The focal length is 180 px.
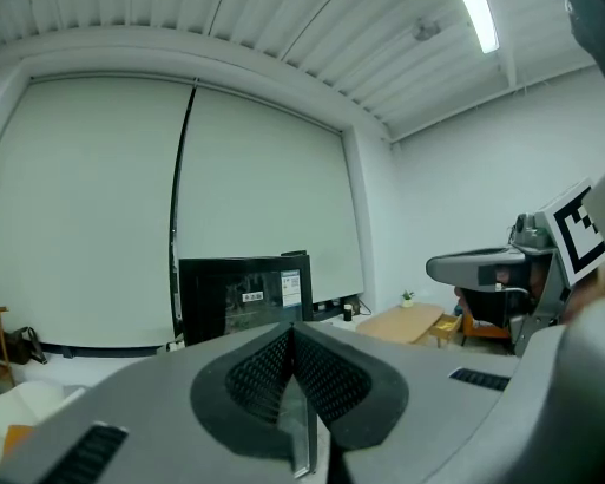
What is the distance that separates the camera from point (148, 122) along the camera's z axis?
0.834m

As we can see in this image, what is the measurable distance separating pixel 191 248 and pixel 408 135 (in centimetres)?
302.7

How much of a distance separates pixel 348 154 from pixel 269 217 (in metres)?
1.336

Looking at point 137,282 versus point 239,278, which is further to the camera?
point 137,282

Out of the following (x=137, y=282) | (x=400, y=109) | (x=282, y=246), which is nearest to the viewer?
(x=137, y=282)

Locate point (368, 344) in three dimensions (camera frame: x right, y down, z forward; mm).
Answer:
(32, 49, 78)

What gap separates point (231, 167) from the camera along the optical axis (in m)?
1.233

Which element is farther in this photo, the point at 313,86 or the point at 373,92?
the point at 373,92

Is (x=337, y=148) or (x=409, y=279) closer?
(x=337, y=148)

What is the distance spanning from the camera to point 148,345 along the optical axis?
785 mm

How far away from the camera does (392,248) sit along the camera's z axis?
6.649 ft

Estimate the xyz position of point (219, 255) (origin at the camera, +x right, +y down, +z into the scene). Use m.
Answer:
(-0.570, 0.097, 1.154)

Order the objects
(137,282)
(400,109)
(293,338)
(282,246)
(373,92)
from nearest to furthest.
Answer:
(293,338), (137,282), (282,246), (373,92), (400,109)

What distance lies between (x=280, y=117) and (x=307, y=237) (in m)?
1.226

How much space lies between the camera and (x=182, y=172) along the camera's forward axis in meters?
1.021

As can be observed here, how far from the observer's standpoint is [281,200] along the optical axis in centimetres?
146.0

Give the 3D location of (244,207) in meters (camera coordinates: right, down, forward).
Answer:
(-0.432, -0.262, 1.275)

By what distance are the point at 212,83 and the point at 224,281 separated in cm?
170.5

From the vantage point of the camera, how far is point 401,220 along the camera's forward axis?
89.45 inches

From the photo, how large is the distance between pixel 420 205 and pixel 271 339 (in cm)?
279.9

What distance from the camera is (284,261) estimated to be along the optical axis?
0.511 meters

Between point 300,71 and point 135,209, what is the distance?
1945 mm

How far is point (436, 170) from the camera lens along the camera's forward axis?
2.062 m
